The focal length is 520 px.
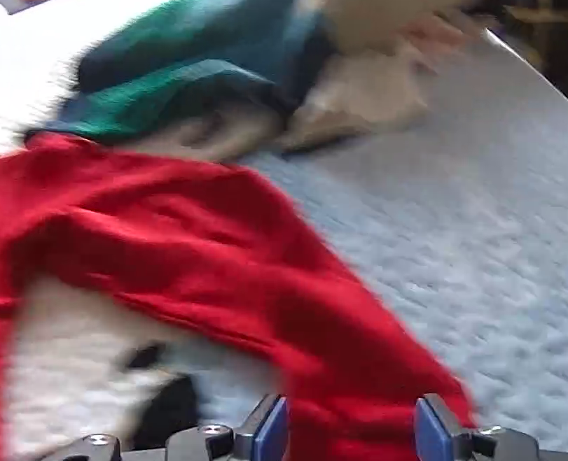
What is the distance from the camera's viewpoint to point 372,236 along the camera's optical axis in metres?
0.302

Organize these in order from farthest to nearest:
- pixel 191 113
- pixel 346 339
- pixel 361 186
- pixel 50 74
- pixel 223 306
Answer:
1. pixel 50 74
2. pixel 191 113
3. pixel 361 186
4. pixel 223 306
5. pixel 346 339

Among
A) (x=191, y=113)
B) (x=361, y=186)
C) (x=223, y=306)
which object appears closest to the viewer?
(x=223, y=306)

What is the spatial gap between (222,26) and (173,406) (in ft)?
1.270

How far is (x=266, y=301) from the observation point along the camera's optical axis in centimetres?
26.4

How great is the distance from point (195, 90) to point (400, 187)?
21.7cm

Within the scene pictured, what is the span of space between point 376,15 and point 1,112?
0.509 meters

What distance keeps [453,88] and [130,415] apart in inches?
14.75

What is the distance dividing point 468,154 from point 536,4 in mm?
1168

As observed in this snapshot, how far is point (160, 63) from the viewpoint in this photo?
0.523 meters

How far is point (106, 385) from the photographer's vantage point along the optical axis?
0.830ft

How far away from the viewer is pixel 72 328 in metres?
0.290

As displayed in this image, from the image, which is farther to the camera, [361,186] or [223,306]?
[361,186]

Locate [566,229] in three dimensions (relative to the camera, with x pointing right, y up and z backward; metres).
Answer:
(0.174, 0.004, -0.290)

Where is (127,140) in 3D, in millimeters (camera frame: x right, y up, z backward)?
(-144, 84, -458)

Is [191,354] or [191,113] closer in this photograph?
[191,354]

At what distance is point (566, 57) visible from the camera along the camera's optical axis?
1195 mm

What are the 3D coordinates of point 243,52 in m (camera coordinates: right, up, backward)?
(-0.042, 0.170, -0.477)

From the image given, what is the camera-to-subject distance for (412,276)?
27.5 centimetres

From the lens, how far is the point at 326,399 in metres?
0.209

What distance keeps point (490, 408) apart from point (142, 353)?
177 mm

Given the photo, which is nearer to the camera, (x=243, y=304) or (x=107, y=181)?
(x=243, y=304)

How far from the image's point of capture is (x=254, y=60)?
0.459 metres
